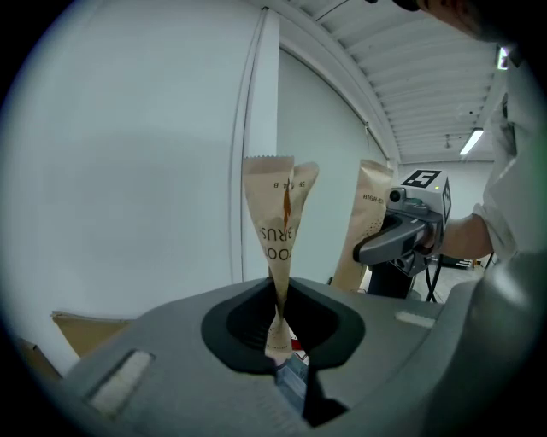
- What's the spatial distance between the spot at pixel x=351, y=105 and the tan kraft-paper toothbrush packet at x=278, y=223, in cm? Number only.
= 199.9
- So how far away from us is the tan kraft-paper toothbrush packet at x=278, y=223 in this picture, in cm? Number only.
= 8.6
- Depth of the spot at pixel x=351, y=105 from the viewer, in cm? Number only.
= 116.1
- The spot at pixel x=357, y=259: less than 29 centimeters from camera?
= yes
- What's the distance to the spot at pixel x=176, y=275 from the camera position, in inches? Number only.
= 10.0
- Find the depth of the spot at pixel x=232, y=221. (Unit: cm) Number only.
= 33.2
